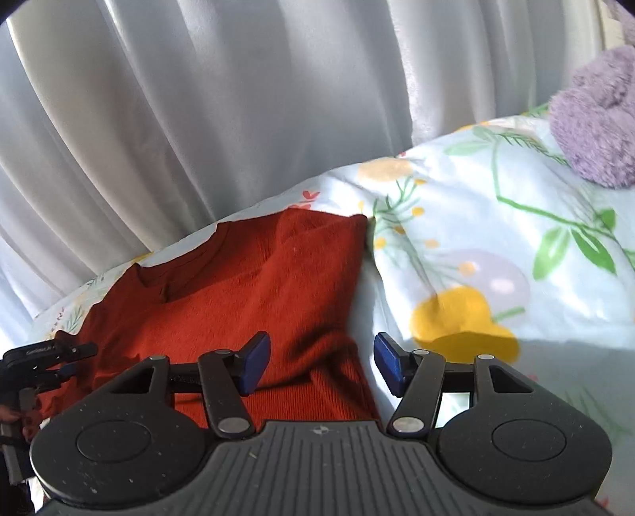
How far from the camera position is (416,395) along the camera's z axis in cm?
6.8

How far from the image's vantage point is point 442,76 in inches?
12.97

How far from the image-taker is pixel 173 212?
0.466 m

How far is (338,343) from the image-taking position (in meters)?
0.204

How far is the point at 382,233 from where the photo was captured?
0.264 m

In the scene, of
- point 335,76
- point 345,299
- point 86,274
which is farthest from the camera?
point 86,274

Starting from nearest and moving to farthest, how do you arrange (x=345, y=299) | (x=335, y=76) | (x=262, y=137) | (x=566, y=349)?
1. (x=566, y=349)
2. (x=345, y=299)
3. (x=335, y=76)
4. (x=262, y=137)

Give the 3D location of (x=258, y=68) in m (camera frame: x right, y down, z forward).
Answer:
(-0.085, -0.267, 0.319)

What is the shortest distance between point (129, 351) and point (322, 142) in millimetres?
395

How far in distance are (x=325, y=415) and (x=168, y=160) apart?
424 millimetres

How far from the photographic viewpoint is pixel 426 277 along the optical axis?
227mm

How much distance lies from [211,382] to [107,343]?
1.213 ft

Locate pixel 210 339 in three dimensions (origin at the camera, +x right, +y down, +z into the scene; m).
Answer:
(-0.109, 0.066, 0.269)

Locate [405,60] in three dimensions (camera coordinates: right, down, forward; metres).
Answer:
(0.115, -0.291, 0.321)

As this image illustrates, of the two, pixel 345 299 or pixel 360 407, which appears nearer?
pixel 360 407

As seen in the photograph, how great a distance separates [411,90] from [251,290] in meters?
0.350

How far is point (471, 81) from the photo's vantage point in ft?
1.097

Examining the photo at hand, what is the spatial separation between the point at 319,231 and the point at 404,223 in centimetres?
8.4

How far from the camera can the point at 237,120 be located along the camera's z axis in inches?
14.58

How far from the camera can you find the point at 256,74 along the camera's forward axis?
324mm

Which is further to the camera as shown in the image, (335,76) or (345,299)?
(335,76)

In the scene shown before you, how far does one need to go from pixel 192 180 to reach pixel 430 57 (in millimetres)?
406
